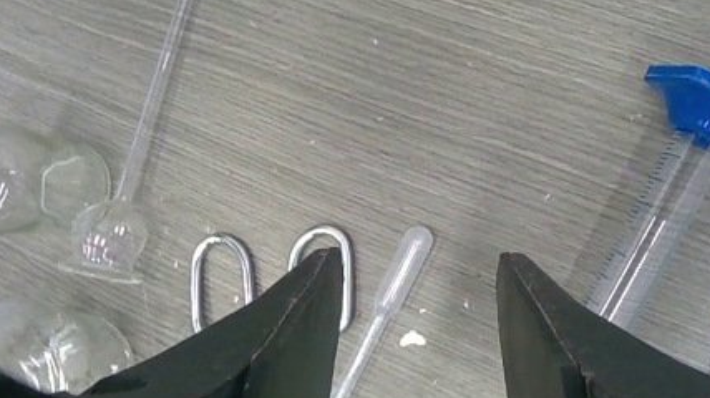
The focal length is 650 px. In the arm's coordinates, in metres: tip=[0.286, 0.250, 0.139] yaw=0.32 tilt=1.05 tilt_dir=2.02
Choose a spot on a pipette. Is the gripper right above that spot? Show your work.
Pipette: pixel (415, 246)
Going straight down, the gripper lands at: (486, 279)
Gap right in the picture ≈ -0.029 m
Gap up in the picture ≈ 0.014 m
Picture right, in the arm's axes = (cos(yaw), sin(yaw)) = (cos(0.32), sin(0.32)) = (0.949, 0.315)
Picture up, in the arm's axes = (-sin(yaw), cos(yaw)) = (-0.315, 0.949)
Move = gap right * picture right + gap up * picture up = -0.029 * (0.949, 0.315) + 0.014 * (-0.315, 0.949) = (-0.032, 0.004) m
Target = tip + move = (0.286, 0.250) + (-0.032, 0.004) = (0.254, 0.254) m
Distance to move = sqrt((-0.032)^2 + 0.004^2) = 0.032 m
Lined up (within 0.02 m)? 0.032 >= 0.02, so no
